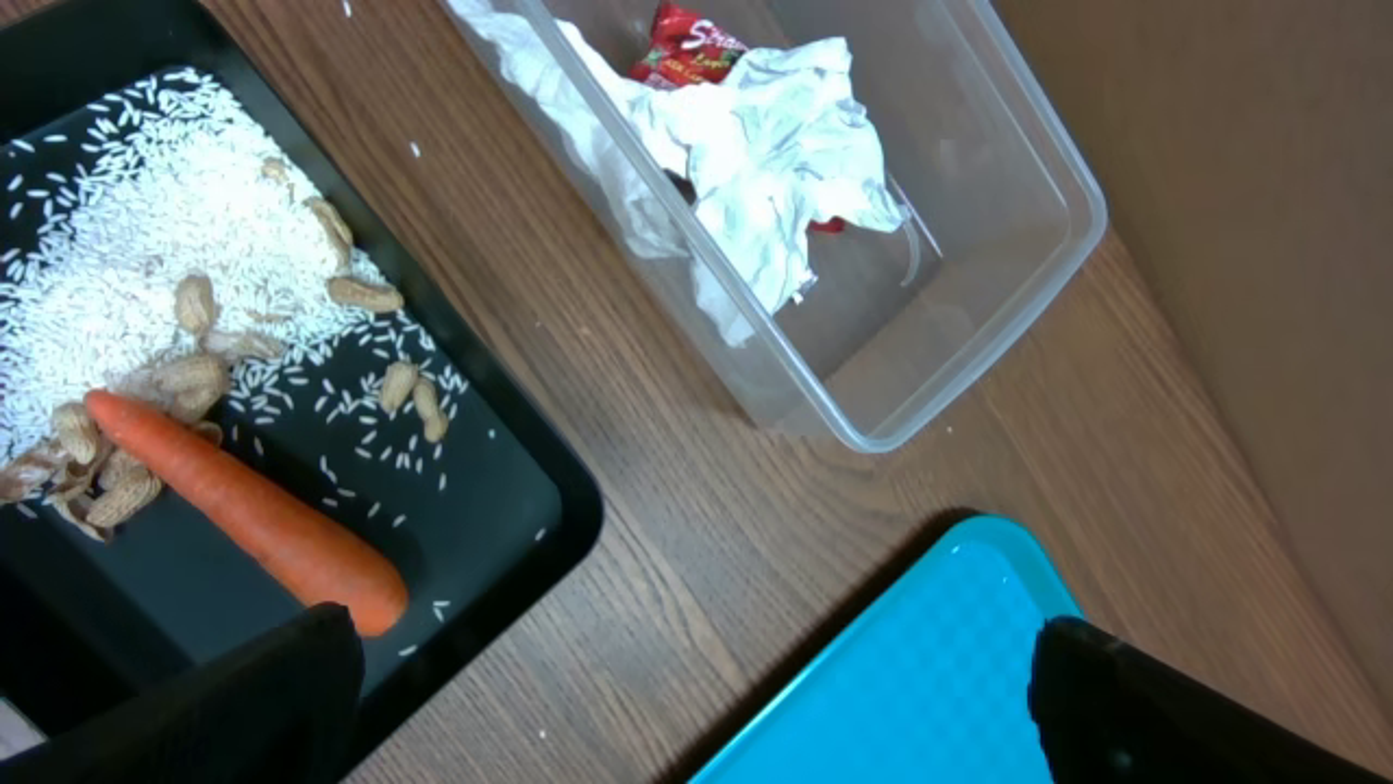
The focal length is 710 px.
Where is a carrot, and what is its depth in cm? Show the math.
Location: (321, 562)
Opposite edges: (88, 409), (400, 616)
Apparent size = √((400 − 88)² + (616 − 409)²) = 374 px
Real size ≈ 13.5 cm
Depth = focal length × real size ÷ apparent size = 710 × 13.5 ÷ 374 = 25.6 cm
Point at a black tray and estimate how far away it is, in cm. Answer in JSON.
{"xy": [122, 610], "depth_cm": 26.3}
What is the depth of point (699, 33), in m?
0.321
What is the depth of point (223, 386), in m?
0.278
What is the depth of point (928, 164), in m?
0.388
